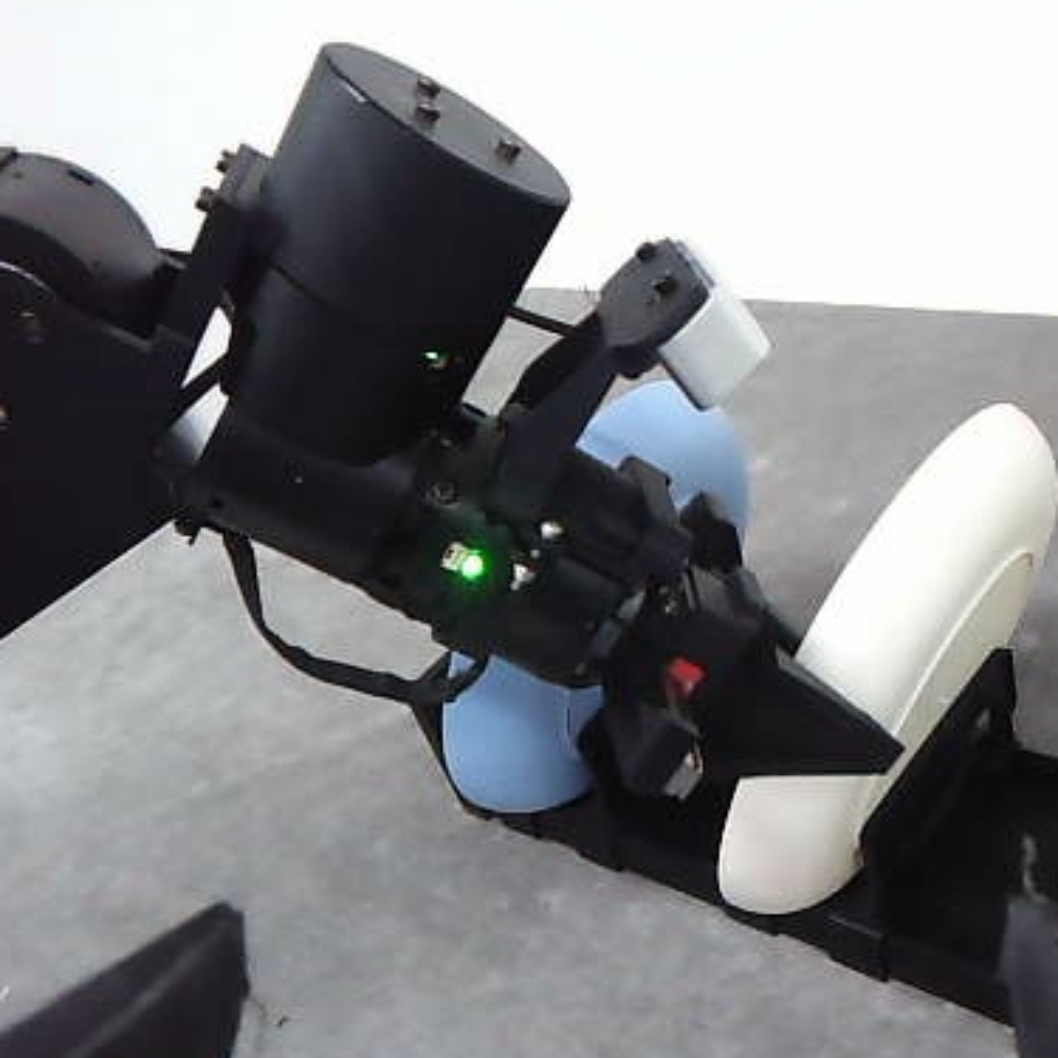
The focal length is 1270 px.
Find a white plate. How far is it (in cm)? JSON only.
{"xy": [932, 591], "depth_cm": 37.0}
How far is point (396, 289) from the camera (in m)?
0.291
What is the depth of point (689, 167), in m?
0.929
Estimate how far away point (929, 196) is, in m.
0.824
